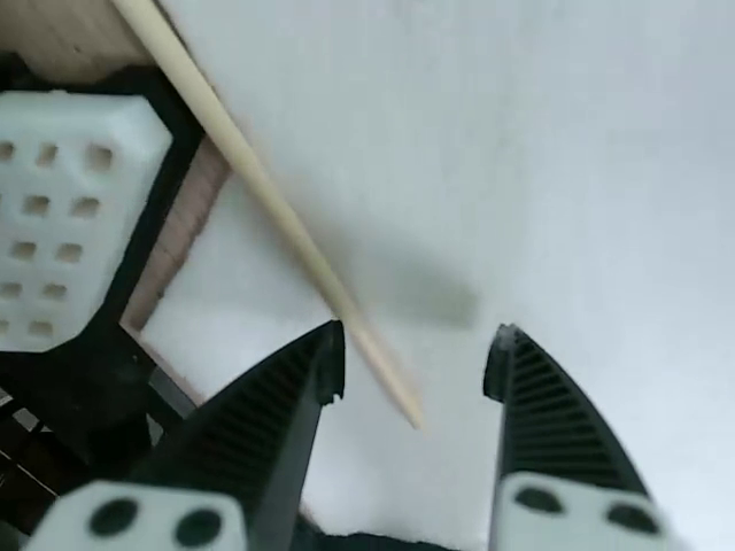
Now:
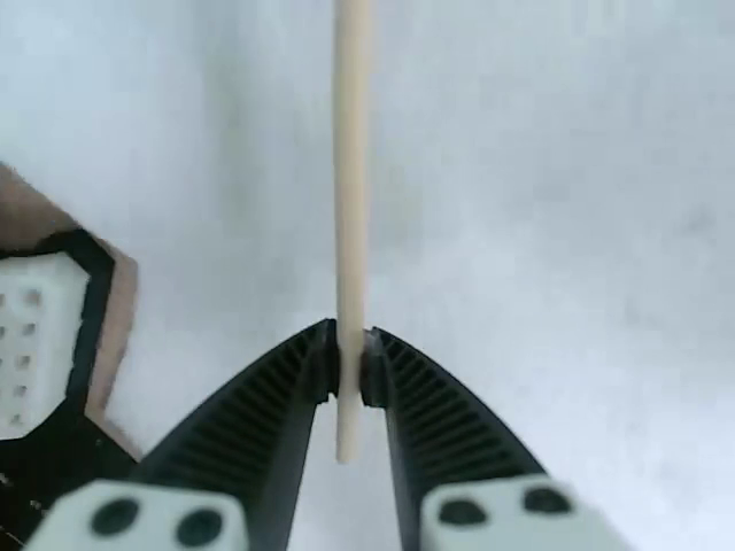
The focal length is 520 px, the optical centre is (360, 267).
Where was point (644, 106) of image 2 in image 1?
out of view
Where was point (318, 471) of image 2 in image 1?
[407, 424]
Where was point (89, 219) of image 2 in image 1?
[201, 59]
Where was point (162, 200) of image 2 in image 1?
[318, 54]
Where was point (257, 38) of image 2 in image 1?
out of view
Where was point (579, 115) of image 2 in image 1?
out of view
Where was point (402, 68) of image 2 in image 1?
out of view
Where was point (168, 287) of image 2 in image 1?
[291, 179]
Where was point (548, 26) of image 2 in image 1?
out of view
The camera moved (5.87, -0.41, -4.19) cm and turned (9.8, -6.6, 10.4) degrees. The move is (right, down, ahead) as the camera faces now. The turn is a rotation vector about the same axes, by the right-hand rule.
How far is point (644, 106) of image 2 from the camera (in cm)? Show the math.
Match in image 1: out of view, so can't triangulate
Depth by eye ≈ 14.2 cm
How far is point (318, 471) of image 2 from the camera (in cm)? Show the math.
Match in image 1: (407, 424)
Lens distortion: small
With the camera's turn undone = (407, 424) rotated by (-9.8, 6.6, -10.4) degrees = (513, 513)
Shift in x = 513 - 318 = 195 px
Pixels from centre = 513 - 360 = 153 px
Depth = (focal length * move right - pixels from centre * move ahead) / shift = (520 * 5.87 - 153 * (-4.19)) / 195 = (3052.4 - (-641.07)) / 195 = 3693.47 / 195 = 18.9 cm
